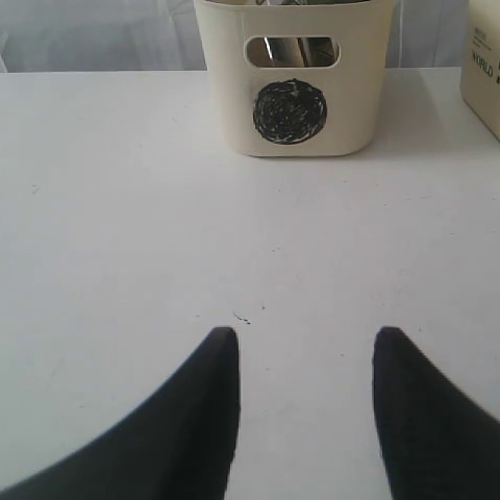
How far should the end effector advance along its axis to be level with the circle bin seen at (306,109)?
That'd be 36.5 centimeters.
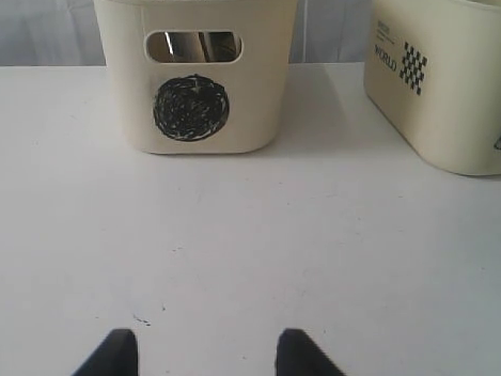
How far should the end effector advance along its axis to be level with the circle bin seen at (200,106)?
That'd be 36.5 centimeters.
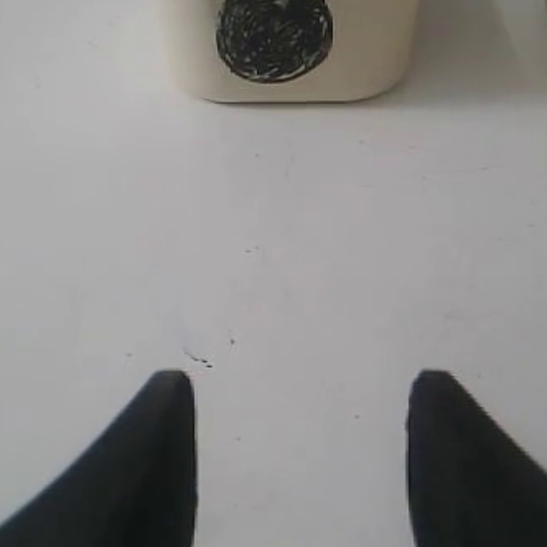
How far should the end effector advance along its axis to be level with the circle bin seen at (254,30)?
That'd be 36.4 centimeters.
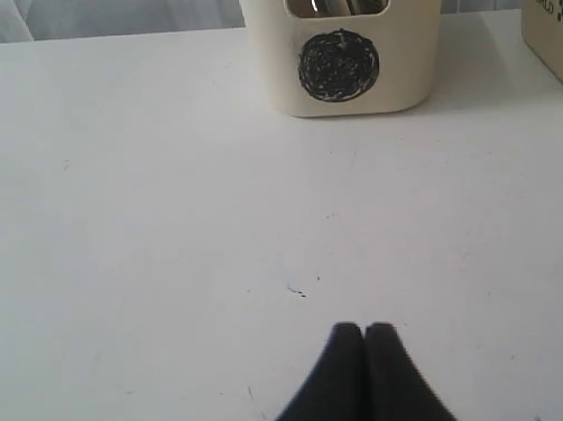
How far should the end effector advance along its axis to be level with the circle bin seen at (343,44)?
That'd be 35.9 centimeters.
